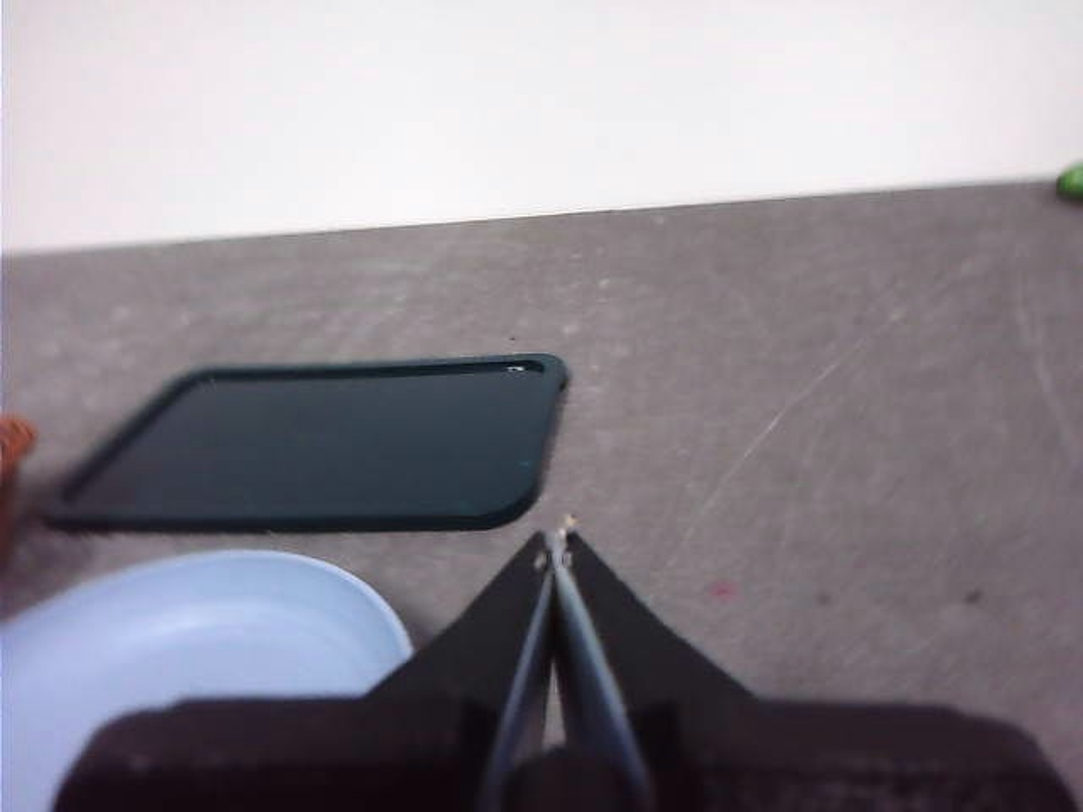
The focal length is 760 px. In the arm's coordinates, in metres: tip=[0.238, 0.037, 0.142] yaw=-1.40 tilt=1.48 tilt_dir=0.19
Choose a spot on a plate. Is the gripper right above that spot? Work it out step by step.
Plate: pixel (239, 621)
Spot straight below the gripper: below the picture
Offset right in the picture ≈ -0.146 m
Offset up in the picture ≈ 0.147 m
Picture right, in the arm's axes = (cos(yaw), sin(yaw)) = (cos(-1.40), sin(-1.40)) = (0.170, -0.985)
Picture up, in the arm's axes = (-sin(yaw), cos(yaw)) = (0.985, 0.170)
Move = offset right × picture right + offset up × picture up = -0.146 × (0.170, -0.985) + 0.147 × (0.985, 0.170) = (0.120, 0.169) m
Target = tip + move = (0.238, 0.037) + (0.120, 0.169) = (0.358, 0.206) m
Distance to move = √(0.120² + 0.169²) = 0.207 m
Lined up (within 0.02 m)? 0.207 ≥ 0.02, so no
